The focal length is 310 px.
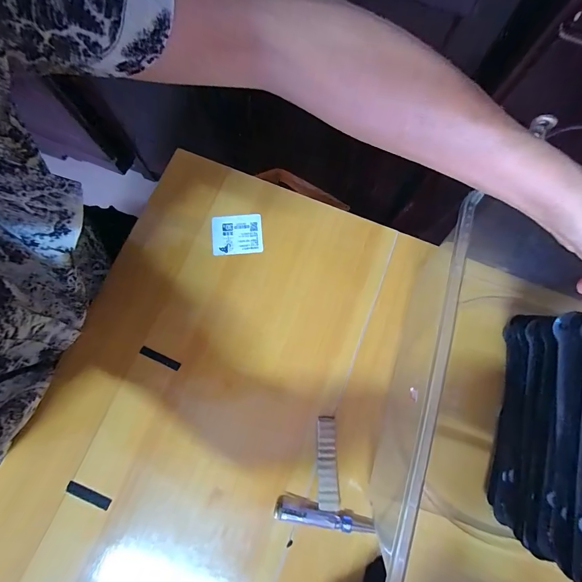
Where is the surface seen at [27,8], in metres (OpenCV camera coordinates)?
(-0.115, -0.123, 0.136)

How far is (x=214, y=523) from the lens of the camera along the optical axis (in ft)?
1.07

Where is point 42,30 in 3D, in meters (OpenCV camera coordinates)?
(-0.114, -0.120, 0.144)

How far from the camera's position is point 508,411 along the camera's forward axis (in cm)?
33.0

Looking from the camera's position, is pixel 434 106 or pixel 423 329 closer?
pixel 434 106

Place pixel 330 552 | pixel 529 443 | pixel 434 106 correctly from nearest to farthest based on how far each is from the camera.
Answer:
pixel 434 106
pixel 529 443
pixel 330 552

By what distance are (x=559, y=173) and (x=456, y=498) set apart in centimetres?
31.8

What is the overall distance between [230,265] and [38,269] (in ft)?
0.63

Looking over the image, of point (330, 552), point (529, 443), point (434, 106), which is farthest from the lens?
point (330, 552)

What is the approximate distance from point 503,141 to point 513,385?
10.49 inches

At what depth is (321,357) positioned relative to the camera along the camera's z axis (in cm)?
36.6

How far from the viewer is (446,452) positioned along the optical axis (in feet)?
1.09

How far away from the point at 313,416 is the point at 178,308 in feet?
0.66

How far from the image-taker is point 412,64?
178 millimetres

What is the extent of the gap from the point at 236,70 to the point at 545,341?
1.143ft

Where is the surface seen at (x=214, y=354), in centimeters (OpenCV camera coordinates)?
(-8.9, 7.4, 36.7)

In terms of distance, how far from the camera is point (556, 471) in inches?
10.58

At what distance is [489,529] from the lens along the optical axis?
0.32 meters

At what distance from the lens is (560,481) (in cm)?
26.3

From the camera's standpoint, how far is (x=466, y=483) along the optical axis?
1.080 ft

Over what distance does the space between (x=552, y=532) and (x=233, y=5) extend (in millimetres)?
438

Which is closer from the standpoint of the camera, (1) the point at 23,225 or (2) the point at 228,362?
(1) the point at 23,225

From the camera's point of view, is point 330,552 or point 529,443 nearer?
point 529,443
